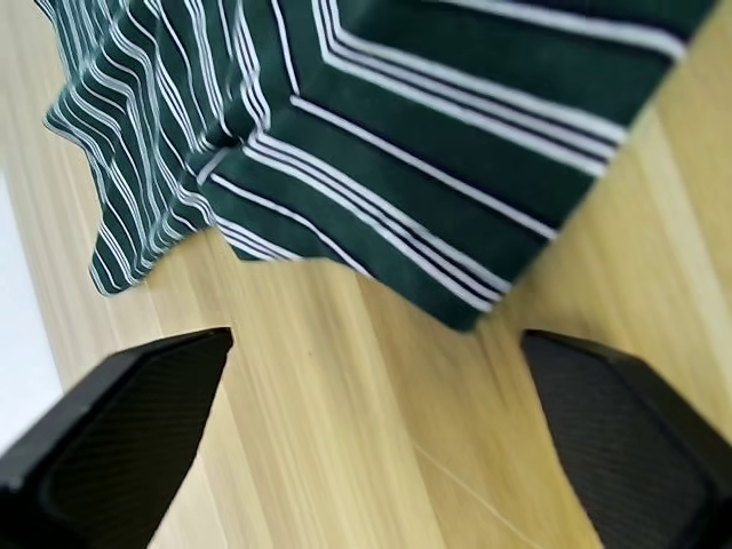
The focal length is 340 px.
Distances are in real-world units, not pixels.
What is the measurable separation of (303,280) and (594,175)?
0.109 meters

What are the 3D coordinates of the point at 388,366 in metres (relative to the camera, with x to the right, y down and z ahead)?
(0.007, 0.026, 0.130)

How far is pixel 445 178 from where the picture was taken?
9.6 centimetres

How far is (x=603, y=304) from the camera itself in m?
0.083

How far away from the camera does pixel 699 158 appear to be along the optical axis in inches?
2.67

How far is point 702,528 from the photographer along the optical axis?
0.046m

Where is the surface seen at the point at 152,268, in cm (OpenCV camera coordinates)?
(-15.3, -2.1, 24.3)

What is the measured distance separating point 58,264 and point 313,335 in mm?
425

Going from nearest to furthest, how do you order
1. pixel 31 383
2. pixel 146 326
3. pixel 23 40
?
pixel 146 326
pixel 23 40
pixel 31 383

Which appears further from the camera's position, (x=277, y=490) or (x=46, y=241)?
(x=46, y=241)

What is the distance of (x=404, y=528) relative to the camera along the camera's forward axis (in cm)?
13.9

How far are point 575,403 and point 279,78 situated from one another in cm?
13.4

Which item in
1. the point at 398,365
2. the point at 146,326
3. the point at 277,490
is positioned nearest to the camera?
the point at 398,365

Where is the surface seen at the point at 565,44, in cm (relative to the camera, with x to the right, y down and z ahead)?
(4.2, -5.5, 7.4)

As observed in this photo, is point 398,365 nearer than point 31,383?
Yes

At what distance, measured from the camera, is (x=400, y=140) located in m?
0.101

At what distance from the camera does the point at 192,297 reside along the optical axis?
216 millimetres

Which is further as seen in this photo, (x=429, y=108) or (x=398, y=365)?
(x=398, y=365)

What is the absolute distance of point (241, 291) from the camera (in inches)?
7.15

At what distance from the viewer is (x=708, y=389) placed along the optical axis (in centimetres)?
7.4

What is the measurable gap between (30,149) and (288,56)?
0.466 metres

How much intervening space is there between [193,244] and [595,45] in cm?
20.2
